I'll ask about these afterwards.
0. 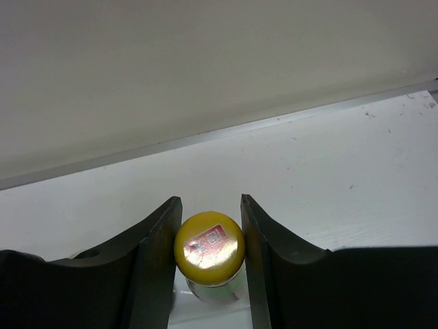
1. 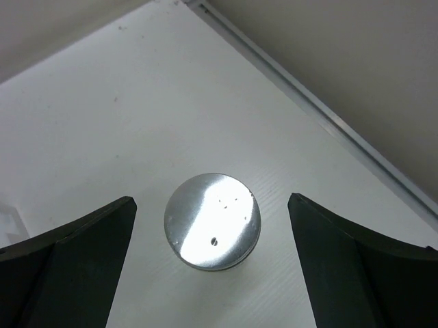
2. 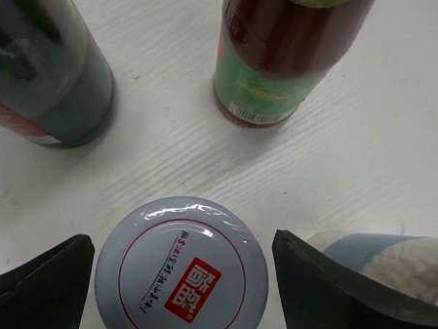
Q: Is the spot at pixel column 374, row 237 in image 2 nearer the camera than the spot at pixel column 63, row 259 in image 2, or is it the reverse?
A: spot at pixel column 63, row 259 in image 2
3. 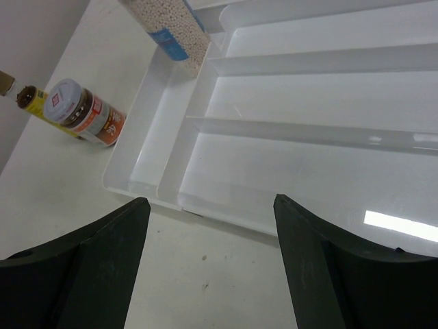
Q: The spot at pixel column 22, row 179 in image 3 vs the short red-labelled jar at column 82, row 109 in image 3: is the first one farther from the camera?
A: Yes
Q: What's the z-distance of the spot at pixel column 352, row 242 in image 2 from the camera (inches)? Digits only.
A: 6.8
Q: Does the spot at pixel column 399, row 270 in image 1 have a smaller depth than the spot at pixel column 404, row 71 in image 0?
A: Yes
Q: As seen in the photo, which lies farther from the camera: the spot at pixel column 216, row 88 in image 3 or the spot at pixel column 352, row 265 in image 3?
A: spot at pixel column 216, row 88 in image 3
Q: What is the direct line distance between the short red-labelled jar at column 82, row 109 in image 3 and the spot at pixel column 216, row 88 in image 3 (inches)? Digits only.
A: 7.0
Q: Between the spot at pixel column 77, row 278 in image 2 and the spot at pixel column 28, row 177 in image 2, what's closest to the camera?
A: spot at pixel column 77, row 278 in image 2
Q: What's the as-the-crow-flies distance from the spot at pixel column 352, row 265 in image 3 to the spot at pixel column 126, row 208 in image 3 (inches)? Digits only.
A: 3.8
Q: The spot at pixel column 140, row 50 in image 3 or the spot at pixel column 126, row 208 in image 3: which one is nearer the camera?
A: spot at pixel column 126, row 208 in image 3
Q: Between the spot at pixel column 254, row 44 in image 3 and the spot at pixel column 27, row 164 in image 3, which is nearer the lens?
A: spot at pixel column 254, row 44 in image 3
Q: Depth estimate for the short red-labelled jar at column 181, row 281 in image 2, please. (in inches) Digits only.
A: 4.9
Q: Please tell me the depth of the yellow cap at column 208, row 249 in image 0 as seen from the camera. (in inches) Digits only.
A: 4.4
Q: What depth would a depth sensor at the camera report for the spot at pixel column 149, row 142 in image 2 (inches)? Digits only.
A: 9.2
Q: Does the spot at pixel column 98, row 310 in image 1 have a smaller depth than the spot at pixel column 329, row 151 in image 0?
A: Yes
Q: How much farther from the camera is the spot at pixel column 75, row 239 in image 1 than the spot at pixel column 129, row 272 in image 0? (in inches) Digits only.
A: 0.9
